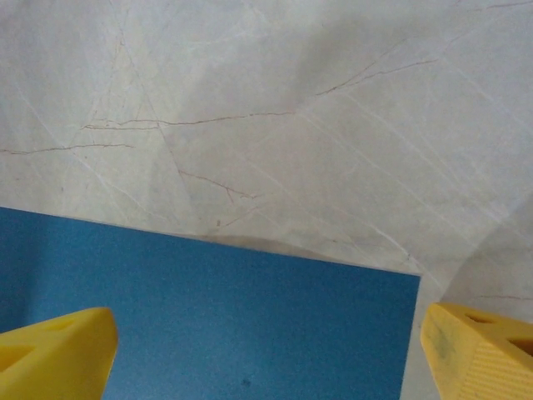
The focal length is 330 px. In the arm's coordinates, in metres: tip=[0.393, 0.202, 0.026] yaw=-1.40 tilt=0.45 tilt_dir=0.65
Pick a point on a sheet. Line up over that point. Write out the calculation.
Sheet: at (233, 325)
Spot straight below the gripper: (276, 307)
Error right in the image ≈ -0.015 m
Error up in the image ≈ -0.008 m
Image right, in the arm's axes = (cos(yaw), sin(yaw)) = (cos(-1.40), sin(-1.40)) = (0.170, -0.985)
Image up, in the arm's axes = (-sin(yaw), cos(yaw)) = (0.985, 0.170)
Move = error right * image right + error up * image up = -0.015 * (0.170, -0.985) + (-0.008) * (0.985, 0.170) = (-0.010, 0.013) m
New position = tip + move = (0.393, 0.202) + (-0.010, 0.013) = (0.383, 0.215) m
Distance to move = sqrt((-0.010)^2 + 0.013^2) = 0.016 m
Already lined up (within 0.02 m)? 0.016 < 0.02, so yes
